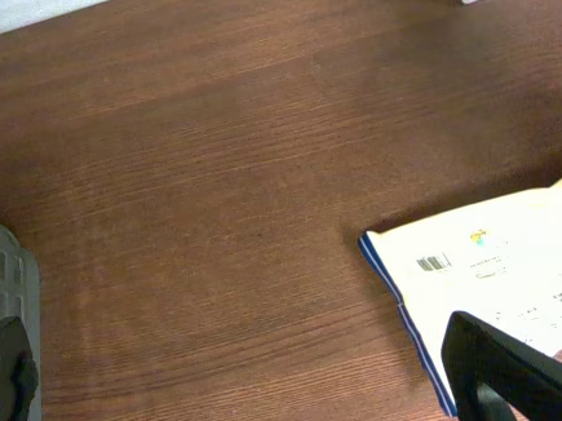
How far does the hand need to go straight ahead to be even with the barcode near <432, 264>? Approximately 19 cm.
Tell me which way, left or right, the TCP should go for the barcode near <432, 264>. Right.
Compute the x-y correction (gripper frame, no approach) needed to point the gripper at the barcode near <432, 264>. 15 cm to the right and 12 cm down.
